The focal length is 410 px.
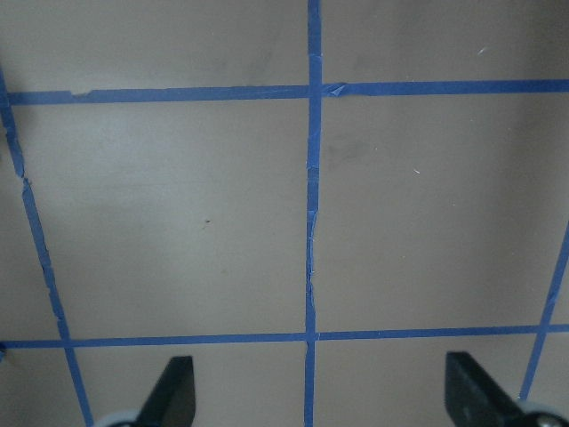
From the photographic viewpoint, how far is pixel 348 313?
1.316 ft

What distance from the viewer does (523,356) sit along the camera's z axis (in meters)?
0.43

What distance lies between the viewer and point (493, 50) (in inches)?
12.24

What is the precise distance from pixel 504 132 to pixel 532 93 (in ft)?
0.12

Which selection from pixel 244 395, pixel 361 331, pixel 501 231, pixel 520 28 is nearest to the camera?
pixel 520 28

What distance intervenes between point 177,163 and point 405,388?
1.082 feet

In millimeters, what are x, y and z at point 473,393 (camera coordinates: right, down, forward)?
(55, 53, 122)

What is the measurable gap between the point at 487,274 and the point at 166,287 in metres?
0.30

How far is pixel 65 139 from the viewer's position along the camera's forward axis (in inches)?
12.96

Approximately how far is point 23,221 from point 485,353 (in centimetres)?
45.9

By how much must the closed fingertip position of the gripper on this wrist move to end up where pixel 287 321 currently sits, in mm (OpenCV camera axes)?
(-10, 46, 242)

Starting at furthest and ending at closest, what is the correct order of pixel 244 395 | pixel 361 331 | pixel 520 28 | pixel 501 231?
pixel 244 395 → pixel 361 331 → pixel 501 231 → pixel 520 28

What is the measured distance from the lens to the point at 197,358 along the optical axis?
41.8cm

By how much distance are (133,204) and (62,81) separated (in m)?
0.11

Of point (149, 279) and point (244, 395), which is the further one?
point (244, 395)

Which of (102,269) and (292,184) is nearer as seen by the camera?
(292,184)

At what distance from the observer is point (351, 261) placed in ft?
1.24

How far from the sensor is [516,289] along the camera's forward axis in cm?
39.4

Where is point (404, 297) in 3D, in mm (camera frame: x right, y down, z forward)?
(113, 79, 395)

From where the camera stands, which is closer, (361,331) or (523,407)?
(361,331)

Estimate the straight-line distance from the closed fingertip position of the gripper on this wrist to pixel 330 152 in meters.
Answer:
0.21

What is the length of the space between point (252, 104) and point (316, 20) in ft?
0.25

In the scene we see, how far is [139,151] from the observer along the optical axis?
0.33m

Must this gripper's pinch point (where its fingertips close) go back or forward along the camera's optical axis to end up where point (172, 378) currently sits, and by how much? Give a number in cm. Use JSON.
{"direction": "back", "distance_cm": 3.3}

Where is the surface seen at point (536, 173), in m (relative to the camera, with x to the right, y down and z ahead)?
(0.213, -0.035, 0.350)

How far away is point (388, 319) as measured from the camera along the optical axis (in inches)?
15.93

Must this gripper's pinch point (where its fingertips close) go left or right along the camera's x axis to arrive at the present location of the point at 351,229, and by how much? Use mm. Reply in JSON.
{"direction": "right", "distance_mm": 46}
